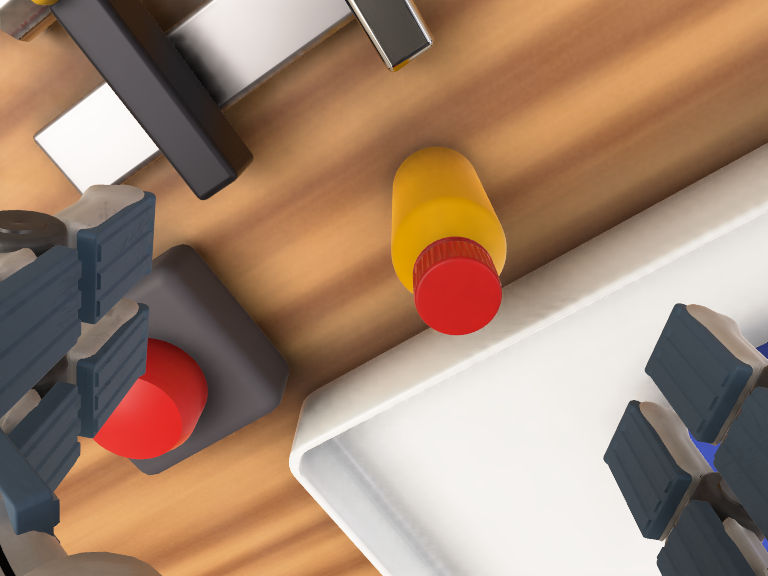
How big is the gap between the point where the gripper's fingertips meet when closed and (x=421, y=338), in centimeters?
16.1

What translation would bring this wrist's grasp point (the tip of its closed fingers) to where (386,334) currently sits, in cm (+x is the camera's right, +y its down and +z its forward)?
(-0.3, 1.3, 17.3)

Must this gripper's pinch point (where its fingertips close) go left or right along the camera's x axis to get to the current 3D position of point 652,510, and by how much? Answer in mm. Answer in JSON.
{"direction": "right", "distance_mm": 56}

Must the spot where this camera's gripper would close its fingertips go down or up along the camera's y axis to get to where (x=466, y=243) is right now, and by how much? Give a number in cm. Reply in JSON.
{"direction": "up", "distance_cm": 2.5}

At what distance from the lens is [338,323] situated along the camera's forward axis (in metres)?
0.319

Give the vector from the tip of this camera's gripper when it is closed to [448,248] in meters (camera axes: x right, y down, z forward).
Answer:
(0.015, -0.024, 0.033)

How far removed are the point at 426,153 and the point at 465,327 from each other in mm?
110

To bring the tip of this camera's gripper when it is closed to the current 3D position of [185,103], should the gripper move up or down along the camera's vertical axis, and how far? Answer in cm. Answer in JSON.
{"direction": "up", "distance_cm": 8.1}

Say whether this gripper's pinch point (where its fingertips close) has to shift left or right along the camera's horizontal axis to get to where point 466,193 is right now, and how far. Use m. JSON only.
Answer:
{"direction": "right", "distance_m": 0.024}

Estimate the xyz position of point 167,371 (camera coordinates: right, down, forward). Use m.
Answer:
(-0.094, 0.036, 0.264)

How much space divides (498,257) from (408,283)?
0.104 ft

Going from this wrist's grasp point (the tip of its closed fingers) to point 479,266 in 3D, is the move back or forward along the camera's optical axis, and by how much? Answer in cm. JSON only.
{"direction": "forward", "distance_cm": 2.6}

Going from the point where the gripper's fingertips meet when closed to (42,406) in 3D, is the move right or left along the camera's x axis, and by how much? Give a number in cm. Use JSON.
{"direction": "left", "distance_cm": 6.4}

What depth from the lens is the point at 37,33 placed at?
0.249 meters

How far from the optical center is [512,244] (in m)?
0.299

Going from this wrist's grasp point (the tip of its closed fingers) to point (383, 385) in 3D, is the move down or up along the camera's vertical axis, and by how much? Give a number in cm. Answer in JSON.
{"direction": "down", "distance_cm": 3.5}

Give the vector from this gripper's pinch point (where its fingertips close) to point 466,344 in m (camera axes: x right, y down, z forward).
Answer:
(0.034, 0.014, 0.130)

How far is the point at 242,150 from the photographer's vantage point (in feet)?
0.846

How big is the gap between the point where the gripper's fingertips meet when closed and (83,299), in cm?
7.0

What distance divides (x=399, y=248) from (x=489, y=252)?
3.0 cm
